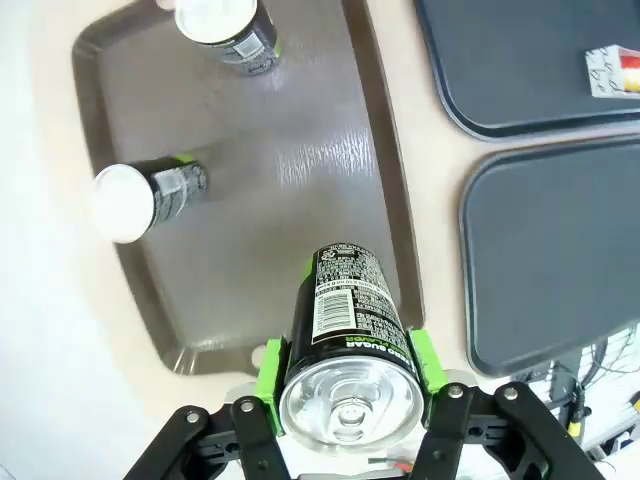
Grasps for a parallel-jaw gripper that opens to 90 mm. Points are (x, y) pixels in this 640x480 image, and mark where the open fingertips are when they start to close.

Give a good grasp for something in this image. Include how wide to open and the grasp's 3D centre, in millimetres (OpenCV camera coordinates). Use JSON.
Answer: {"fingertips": [[125, 148], [159, 240]], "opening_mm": 74, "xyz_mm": [-131, -36, 244]}

